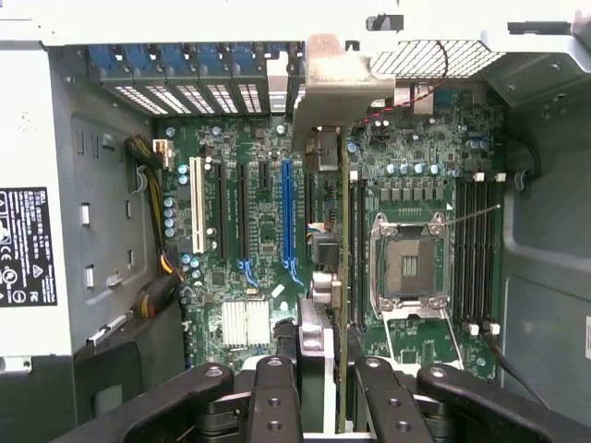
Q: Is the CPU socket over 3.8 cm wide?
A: yep
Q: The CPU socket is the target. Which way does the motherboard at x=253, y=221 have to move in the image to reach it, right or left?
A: right
